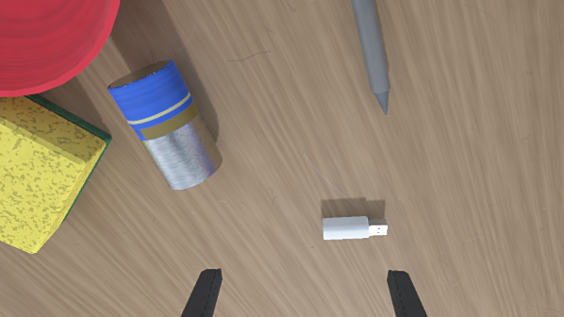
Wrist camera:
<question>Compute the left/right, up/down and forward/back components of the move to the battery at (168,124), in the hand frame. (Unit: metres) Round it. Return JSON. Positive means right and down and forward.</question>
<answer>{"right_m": -0.07, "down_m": -0.05, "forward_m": 0.04}</answer>
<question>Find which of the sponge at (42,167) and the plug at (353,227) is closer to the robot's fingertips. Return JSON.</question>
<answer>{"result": "plug"}</answer>
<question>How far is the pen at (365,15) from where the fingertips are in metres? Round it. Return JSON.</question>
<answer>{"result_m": 0.12}</answer>
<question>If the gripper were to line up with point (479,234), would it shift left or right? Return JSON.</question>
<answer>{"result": "right"}</answer>
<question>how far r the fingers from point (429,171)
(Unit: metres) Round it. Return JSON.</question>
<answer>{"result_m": 0.11}</answer>
